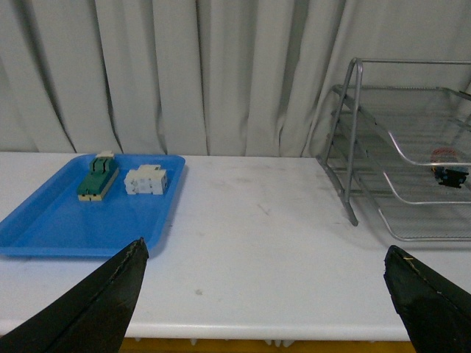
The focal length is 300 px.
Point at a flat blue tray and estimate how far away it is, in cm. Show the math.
Pixel: (44, 228)
Edges: (19, 206), (171, 206)
Size in the image = 171 - 19 = 152 px
Real size ~ 26.6 cm
Depth = focal length * real size / size in the image = 300 * 26.6 / 152 = 52.5 cm
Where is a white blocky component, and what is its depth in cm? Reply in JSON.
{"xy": [145, 180], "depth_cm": 58.3}
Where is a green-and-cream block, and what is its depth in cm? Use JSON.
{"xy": [98, 180], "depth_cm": 58.5}
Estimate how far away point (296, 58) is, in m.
0.62
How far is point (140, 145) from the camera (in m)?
0.73
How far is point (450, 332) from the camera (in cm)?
7.2
